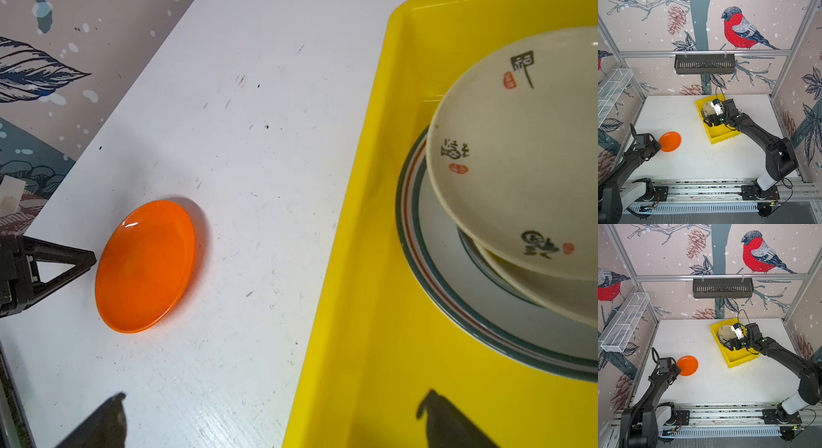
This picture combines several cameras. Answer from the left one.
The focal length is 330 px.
What is the current distance between the fingertips and the plain orange plate at pixel (144, 267)? No need to be exact. 35 cm
